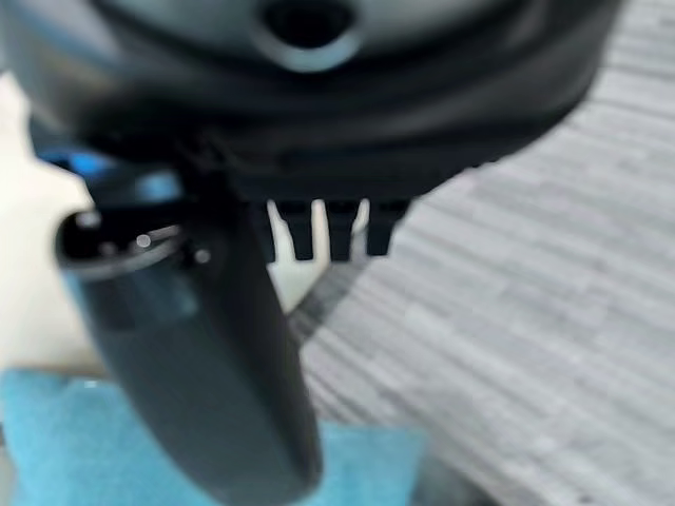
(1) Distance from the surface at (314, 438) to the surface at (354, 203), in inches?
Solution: 3.0 in
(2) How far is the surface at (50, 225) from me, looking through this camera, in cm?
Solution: 25.4 cm
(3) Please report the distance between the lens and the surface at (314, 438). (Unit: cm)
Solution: 10.4 cm
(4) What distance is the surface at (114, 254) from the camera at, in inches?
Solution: 2.5 in
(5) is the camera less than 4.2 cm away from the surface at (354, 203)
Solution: nope
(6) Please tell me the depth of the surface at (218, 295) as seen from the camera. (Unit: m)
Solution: 0.069 m
